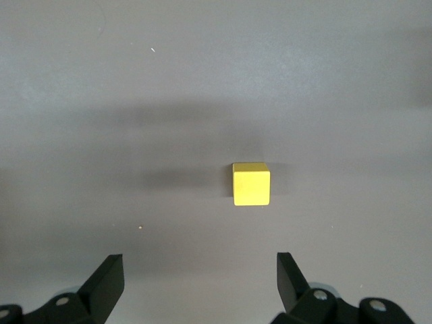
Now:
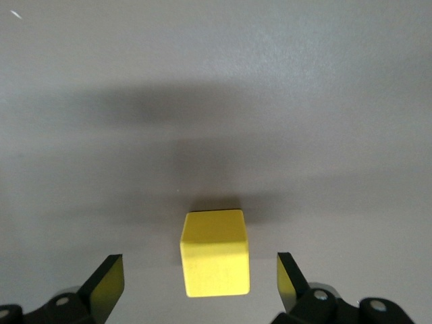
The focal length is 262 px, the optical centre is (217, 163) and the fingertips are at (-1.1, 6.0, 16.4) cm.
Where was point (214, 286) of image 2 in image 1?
[250, 198]
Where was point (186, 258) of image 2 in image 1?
[236, 178]
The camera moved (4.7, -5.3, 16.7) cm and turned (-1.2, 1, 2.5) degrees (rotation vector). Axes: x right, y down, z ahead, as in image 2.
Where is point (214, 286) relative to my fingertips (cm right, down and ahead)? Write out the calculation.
In image 1: (250, 198)
Lens distortion: small
With the camera's turn undone = (250, 198) rotated by (1.2, -1, -2.5) degrees = (247, 191)
Shift in y = 191 - 286 = -95 px
Pixels from centre = 191 - 163 = 28 px
Depth = (focal length * move down - pixels from centre * move ahead) / shift = (262 * (-5.3) - 28 * 16.7) / (-95) = (-1388.6 - 467.6) / (-95) = -1856.2 / (-95) = 19.5 cm
Right of the camera = (x - centre x) * depth / focal length = (214 - 217) * 19.5 / 262 = -0.2 cm
Down from the camera = (y - centre y) * depth / focal length = (286 - 163) * 19.5 / 262 = 9.2 cm
From the fingertips = (right, down, depth) - fingertips = (-0.2, 9.2, 19.5) - (-1.1, 6.0, 16.4) = (0.9, 3.2, 3.1) cm
Between the fingers? no
